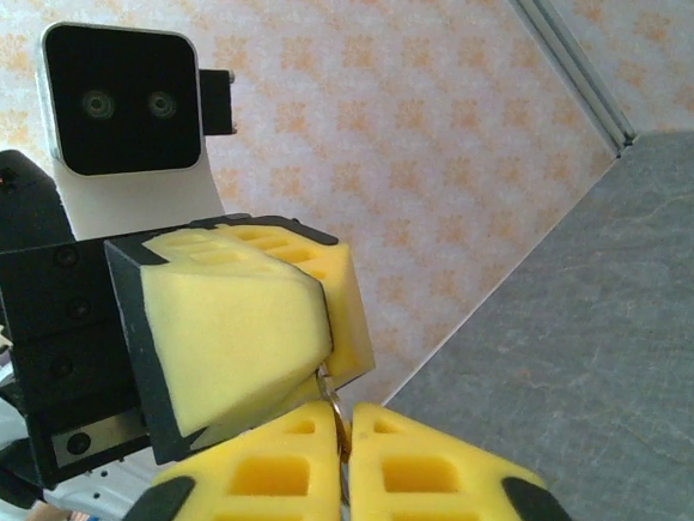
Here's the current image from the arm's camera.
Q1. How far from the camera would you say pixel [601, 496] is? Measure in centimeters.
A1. about 40.7 centimeters

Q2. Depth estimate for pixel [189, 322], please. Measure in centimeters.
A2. about 9.1 centimeters

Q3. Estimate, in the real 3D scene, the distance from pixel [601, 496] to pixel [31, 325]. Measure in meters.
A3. about 0.457 meters

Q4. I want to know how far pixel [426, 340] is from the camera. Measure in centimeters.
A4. about 81.8 centimeters

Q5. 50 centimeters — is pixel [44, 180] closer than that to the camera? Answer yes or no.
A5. yes

